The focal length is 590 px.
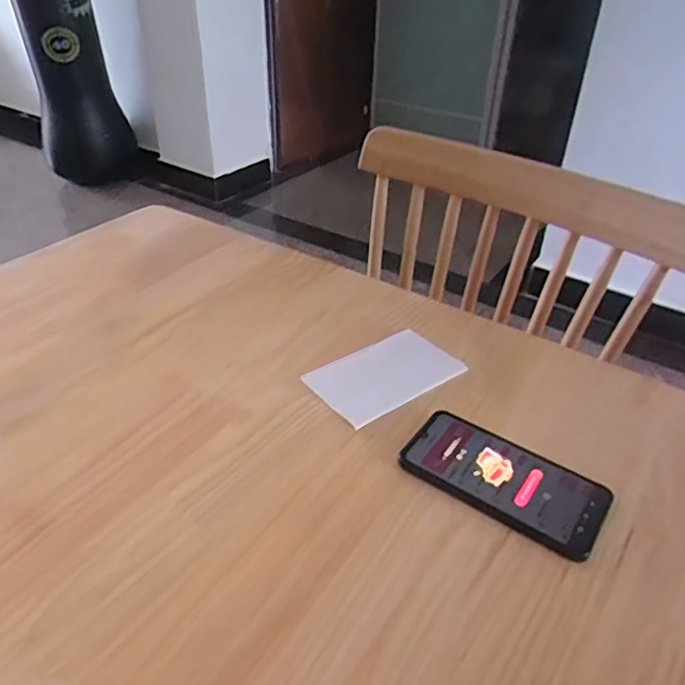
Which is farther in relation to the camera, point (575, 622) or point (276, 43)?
point (276, 43)

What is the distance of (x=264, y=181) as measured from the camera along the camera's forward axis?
2.805m

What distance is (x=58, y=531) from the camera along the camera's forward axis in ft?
1.372

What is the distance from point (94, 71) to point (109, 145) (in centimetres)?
29.3

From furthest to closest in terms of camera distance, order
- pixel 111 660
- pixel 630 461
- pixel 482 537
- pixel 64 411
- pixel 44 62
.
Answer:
pixel 44 62
pixel 64 411
pixel 630 461
pixel 482 537
pixel 111 660

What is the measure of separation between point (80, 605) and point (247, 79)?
2483 millimetres

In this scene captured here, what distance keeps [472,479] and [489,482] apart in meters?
0.014

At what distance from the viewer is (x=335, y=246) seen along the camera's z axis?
2.283 m

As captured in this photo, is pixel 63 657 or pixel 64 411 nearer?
pixel 63 657

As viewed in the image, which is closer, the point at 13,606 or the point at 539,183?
the point at 13,606

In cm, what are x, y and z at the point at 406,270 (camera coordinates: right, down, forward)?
(9.1, -10.3, 84.4)

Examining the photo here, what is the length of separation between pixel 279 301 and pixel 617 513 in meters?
0.389

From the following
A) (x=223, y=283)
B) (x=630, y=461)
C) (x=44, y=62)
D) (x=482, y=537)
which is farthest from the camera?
(x=44, y=62)

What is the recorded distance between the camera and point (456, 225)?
2.557 ft

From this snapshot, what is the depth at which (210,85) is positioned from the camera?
2360 mm

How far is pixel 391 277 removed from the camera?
859mm

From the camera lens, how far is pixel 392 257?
0.849m

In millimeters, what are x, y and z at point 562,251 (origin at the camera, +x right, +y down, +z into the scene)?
(257, -106, 690)

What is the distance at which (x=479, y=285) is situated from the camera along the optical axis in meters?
0.785

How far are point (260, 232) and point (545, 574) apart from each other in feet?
7.519

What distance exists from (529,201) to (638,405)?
301 millimetres

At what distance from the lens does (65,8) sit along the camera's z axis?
2.294 meters

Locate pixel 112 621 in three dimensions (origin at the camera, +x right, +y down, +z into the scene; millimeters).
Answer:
(-142, 172, 365)
